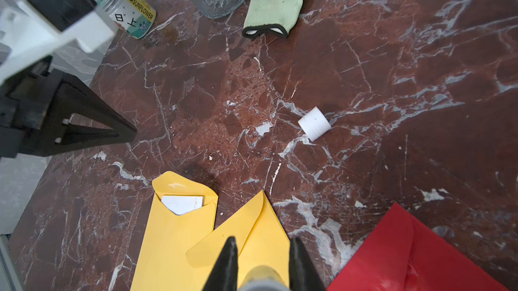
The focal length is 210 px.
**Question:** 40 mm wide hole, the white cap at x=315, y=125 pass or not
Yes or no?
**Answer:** yes

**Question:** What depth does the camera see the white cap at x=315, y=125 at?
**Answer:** around 190 mm

